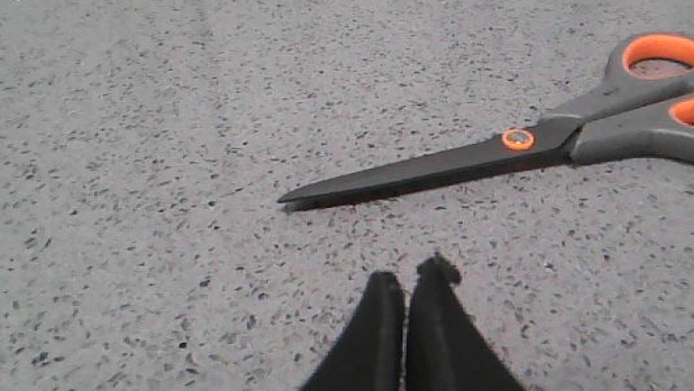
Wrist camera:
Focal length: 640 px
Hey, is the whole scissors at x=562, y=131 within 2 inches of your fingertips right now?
No
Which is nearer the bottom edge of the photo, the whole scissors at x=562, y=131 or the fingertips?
The fingertips
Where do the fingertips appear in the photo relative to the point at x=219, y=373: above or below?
Above
